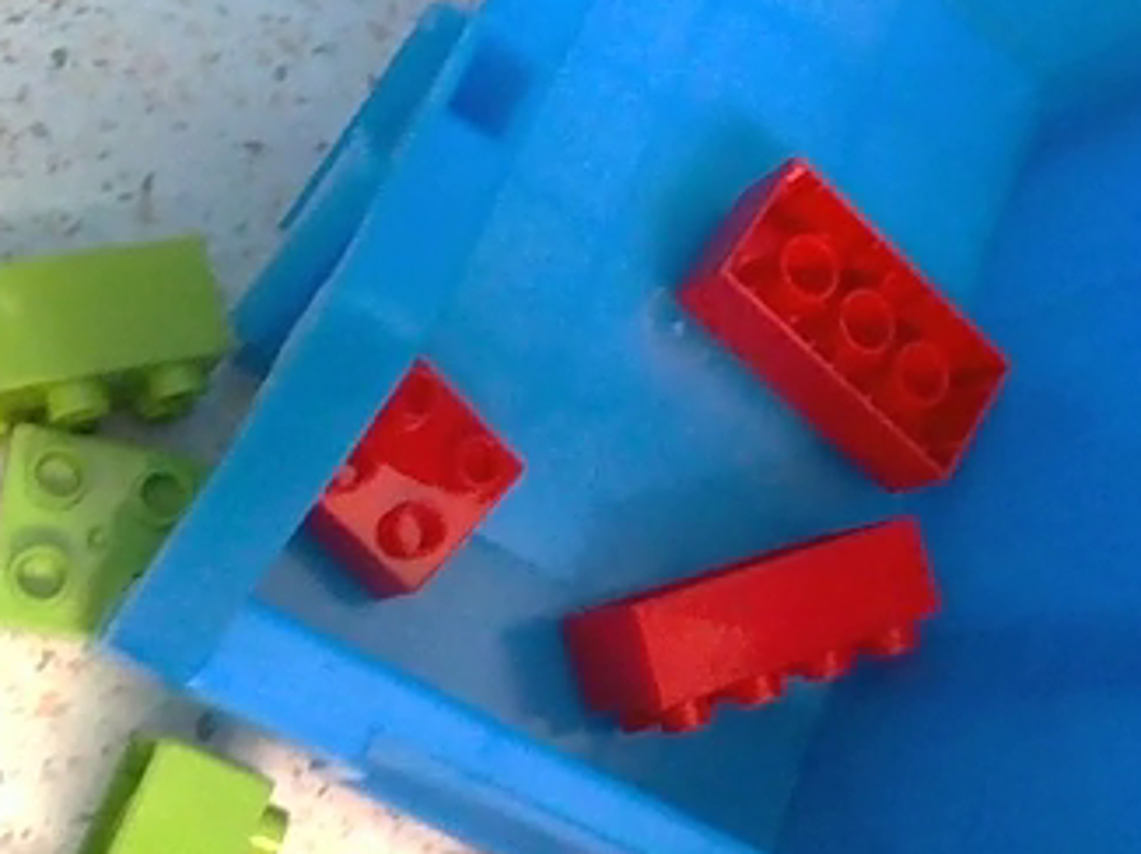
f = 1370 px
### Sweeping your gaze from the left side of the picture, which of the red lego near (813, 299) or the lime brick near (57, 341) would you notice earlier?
the lime brick

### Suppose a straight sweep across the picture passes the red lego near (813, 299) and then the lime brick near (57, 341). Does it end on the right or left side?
left

